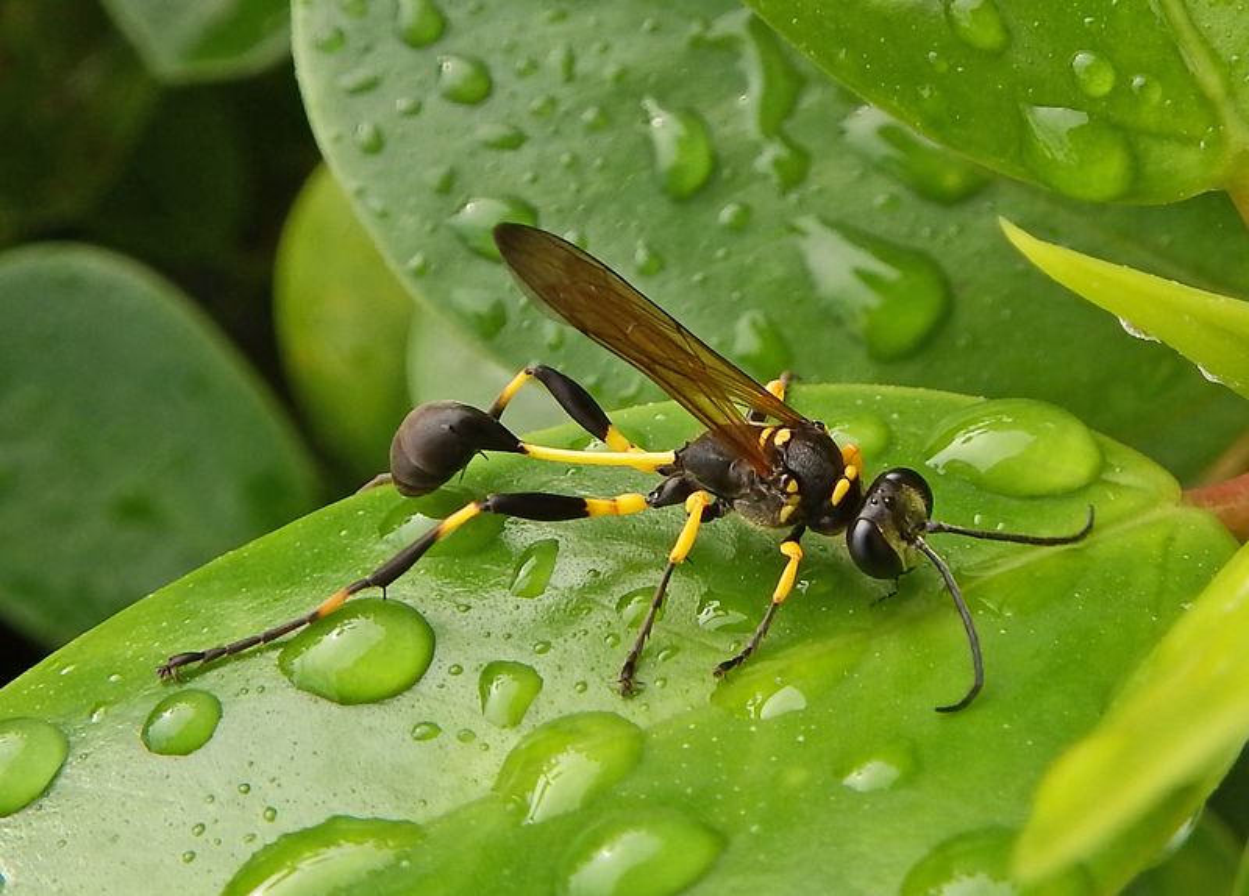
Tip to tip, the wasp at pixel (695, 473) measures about 2.5 centimetres.
